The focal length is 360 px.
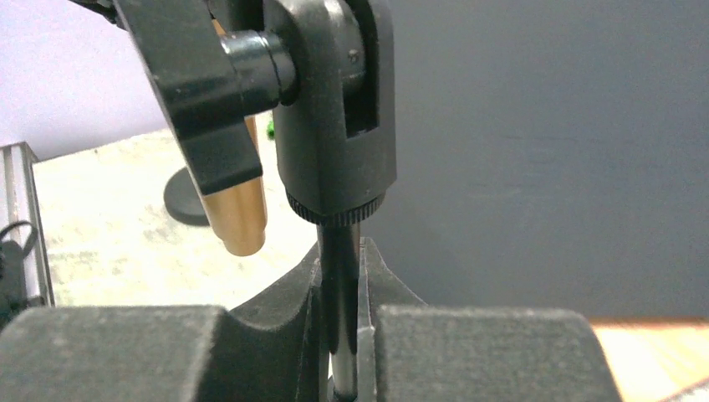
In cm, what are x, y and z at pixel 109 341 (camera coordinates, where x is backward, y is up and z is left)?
(-3.2, -1.3, 2.3)

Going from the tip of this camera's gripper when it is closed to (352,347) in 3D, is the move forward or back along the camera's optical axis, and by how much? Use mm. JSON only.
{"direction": "back", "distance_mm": 35}

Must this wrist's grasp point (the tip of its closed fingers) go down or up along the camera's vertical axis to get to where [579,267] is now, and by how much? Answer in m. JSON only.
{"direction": "down", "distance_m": 0.042}

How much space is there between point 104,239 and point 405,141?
0.356 metres

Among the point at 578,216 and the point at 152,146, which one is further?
the point at 152,146

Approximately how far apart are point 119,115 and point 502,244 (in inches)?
22.20

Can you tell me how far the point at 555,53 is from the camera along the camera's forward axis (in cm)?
25.6

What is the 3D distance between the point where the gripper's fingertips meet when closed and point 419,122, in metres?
0.146

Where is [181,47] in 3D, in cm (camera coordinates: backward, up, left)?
(-7.0, 3.0, 3.5)

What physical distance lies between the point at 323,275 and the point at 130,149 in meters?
0.529

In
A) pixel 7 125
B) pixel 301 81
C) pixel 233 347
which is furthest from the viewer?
pixel 7 125

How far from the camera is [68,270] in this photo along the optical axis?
1.208ft

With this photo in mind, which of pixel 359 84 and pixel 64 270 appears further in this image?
pixel 64 270

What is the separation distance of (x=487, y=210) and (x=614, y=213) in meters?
0.113

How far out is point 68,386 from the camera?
1.18 inches

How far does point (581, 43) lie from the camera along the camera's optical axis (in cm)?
25.6

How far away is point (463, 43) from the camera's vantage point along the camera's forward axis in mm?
249

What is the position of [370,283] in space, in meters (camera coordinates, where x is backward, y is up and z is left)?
(-0.094, -0.022, -0.003)

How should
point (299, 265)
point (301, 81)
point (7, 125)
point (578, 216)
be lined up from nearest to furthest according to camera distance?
point (301, 81), point (299, 265), point (578, 216), point (7, 125)

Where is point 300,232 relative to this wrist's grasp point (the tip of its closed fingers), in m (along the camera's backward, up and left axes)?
(-0.278, -0.020, 0.065)

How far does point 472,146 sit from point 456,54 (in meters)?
0.068

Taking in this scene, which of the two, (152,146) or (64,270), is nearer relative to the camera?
(64,270)

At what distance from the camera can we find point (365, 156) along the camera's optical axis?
82 millimetres

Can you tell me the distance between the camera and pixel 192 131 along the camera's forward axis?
2.92 inches

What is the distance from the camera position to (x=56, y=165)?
18.87 inches

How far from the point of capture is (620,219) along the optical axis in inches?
12.10

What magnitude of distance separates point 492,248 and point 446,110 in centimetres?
12.4
